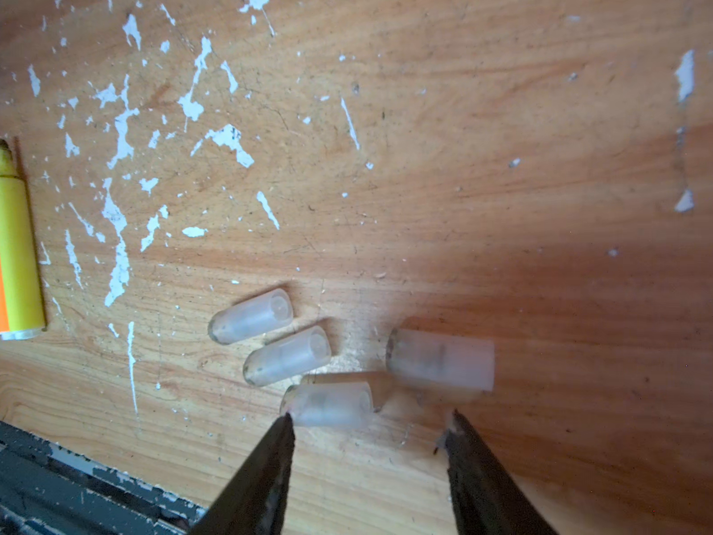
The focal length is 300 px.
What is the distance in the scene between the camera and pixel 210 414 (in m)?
0.161

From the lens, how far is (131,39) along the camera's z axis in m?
0.164

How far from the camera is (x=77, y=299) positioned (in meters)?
0.199

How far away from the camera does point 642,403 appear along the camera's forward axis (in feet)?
0.291

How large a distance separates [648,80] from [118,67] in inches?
9.48

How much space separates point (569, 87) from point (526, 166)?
25 mm

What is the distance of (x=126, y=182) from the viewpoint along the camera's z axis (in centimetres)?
17.4

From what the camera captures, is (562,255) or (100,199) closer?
(562,255)

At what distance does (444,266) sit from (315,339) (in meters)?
0.058

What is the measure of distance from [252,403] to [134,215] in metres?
0.118

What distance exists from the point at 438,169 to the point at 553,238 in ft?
0.145

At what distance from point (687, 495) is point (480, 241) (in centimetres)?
9.2

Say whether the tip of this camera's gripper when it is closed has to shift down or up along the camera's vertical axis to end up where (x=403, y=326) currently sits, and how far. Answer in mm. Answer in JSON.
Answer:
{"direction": "up", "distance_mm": 27}

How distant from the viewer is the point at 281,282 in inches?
5.41

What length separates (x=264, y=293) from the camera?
0.142 metres

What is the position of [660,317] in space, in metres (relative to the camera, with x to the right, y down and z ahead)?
(0.091, 0.014, 0.085)

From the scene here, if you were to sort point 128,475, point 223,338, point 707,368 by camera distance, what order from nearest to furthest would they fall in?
point 707,368
point 223,338
point 128,475

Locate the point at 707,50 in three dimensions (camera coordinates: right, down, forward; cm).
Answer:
(9.8, -5.6, 7.7)

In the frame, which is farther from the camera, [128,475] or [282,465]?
[128,475]

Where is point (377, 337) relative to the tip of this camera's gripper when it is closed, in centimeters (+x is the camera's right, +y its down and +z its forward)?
(0.5, -2.2, 2.5)

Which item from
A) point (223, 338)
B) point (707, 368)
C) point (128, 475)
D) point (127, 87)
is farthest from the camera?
point (128, 475)

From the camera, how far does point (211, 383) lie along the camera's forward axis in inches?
6.25

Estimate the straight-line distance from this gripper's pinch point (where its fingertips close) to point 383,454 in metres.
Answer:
0.037

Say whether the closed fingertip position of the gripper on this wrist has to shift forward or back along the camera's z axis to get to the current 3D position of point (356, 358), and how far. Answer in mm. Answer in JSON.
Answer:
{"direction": "forward", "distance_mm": 29}

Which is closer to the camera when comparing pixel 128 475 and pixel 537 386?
pixel 537 386

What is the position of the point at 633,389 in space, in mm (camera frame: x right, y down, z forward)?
(86, 35, 89)

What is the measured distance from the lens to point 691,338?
8.3cm
